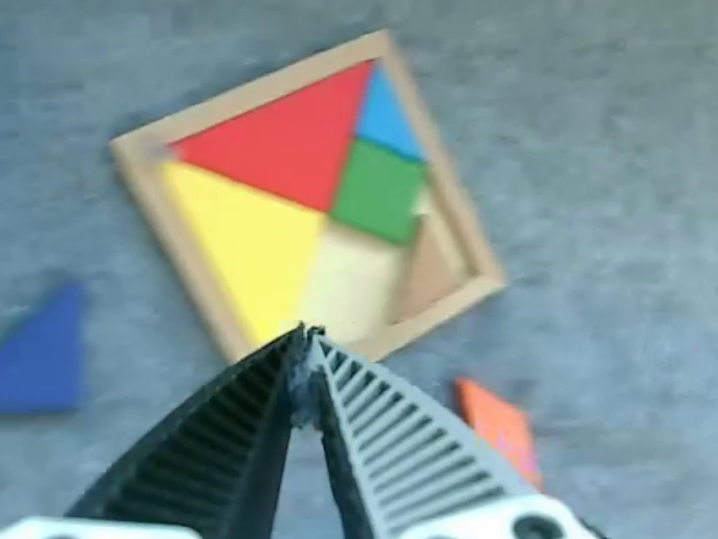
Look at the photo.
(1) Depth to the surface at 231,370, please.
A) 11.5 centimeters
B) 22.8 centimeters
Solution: A
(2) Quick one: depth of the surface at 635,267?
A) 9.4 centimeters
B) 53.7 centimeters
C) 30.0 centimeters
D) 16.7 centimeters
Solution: C
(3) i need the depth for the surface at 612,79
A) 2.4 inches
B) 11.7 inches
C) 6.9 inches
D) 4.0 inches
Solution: B
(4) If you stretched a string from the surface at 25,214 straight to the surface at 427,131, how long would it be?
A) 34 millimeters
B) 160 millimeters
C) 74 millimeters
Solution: B
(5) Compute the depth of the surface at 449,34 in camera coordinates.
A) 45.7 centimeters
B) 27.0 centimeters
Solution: B
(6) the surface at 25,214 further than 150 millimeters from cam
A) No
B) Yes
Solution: B
